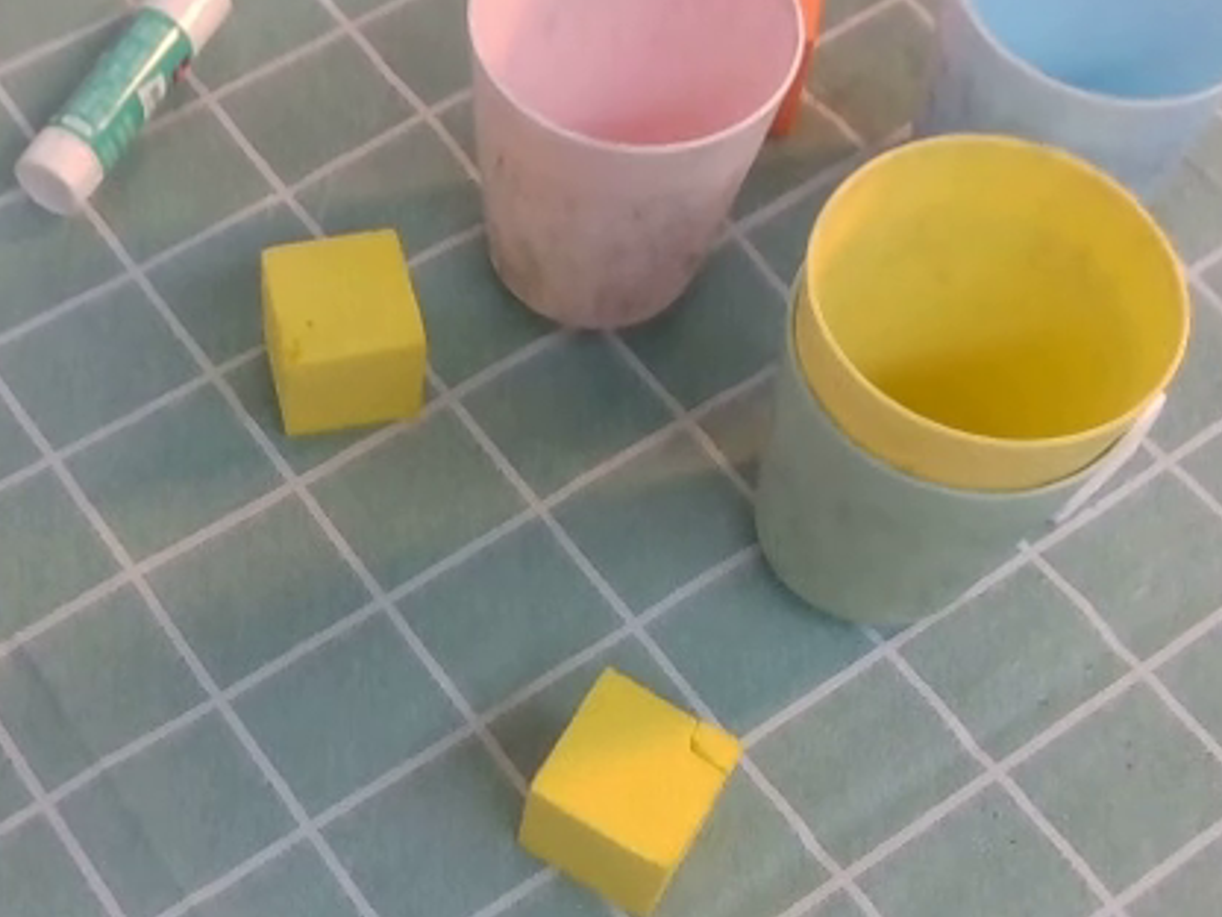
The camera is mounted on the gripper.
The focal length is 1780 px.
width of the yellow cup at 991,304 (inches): 3.1
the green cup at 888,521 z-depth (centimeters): 38.2
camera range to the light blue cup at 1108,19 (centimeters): 46.1
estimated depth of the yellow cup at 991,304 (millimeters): 416
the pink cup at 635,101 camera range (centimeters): 46.5
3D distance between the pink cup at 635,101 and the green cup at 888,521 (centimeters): 14.9
